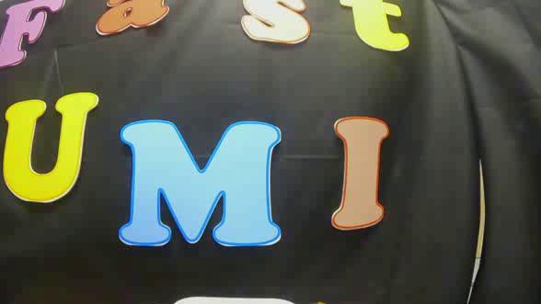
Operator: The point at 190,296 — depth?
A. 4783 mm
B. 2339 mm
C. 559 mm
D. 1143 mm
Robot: C
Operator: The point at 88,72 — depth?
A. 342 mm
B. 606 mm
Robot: B
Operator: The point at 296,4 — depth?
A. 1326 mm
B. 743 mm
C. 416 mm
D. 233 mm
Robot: B
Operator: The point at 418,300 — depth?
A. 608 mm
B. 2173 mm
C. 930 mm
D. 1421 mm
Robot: A
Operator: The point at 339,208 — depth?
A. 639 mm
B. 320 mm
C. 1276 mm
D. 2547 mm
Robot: A
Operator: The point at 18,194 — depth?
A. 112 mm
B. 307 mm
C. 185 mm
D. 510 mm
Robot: D
